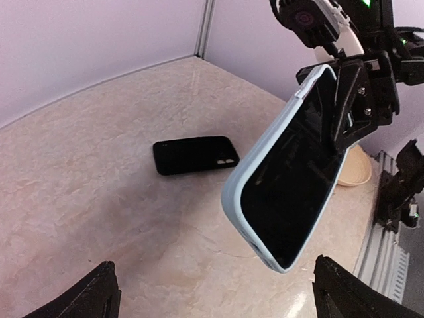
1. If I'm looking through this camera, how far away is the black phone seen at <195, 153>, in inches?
16.8
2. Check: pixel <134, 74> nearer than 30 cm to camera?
No
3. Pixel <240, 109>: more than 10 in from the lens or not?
Yes
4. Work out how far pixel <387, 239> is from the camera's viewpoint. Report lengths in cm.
35.8
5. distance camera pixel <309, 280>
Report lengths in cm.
29.1
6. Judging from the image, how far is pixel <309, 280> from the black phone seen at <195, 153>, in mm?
288
